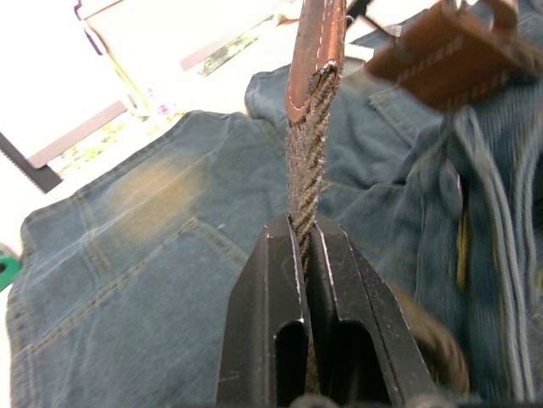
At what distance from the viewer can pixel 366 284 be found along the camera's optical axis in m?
0.07

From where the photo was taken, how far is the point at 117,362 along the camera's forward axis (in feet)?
0.63

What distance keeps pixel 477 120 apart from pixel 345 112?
0.16 metres

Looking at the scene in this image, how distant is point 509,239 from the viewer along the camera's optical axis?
123mm

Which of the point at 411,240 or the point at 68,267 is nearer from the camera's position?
the point at 411,240

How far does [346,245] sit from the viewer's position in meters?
0.08

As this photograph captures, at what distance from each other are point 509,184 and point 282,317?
0.397ft

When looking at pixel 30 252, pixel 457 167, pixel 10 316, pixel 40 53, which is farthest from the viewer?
pixel 40 53

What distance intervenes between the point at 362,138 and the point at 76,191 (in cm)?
33.8

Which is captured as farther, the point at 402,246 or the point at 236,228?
the point at 236,228

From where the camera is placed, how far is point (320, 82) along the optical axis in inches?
3.15

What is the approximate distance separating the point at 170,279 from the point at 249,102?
244 millimetres

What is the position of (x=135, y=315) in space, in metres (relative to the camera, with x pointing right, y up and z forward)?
(-0.089, -0.073, 0.216)

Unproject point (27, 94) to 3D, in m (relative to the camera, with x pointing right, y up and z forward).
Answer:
(-0.439, 0.196, 0.588)

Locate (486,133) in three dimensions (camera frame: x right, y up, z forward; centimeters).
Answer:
(9.1, 3.0, 13.9)

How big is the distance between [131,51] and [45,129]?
337 mm

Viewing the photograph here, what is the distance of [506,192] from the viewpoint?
131 mm

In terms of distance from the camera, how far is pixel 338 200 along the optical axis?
0.22 m

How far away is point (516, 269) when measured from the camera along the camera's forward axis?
0.12 metres

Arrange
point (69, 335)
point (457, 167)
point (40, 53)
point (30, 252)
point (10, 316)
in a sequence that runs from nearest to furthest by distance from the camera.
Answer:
point (457, 167) → point (69, 335) → point (10, 316) → point (30, 252) → point (40, 53)

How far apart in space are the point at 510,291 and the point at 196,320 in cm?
15.7

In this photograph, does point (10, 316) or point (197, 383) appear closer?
point (197, 383)

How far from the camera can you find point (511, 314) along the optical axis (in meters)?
0.12
